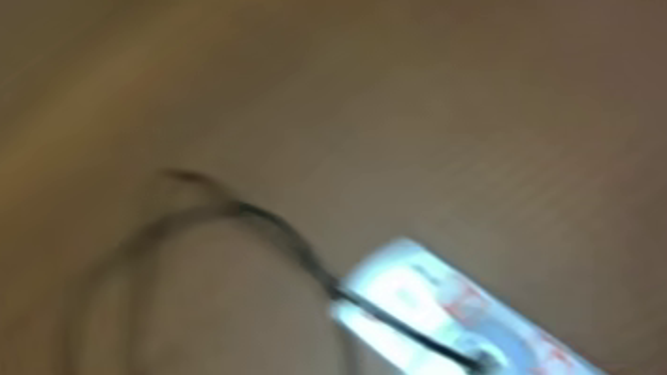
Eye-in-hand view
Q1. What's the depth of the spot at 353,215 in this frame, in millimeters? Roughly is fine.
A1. 415

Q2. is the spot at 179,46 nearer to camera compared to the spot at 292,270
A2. nope

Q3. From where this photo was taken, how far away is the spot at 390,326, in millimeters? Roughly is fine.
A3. 362

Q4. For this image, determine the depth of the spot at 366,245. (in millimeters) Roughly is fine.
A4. 407

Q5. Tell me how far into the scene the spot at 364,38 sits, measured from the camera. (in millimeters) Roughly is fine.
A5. 453

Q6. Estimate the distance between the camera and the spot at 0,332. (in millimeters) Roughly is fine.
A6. 454

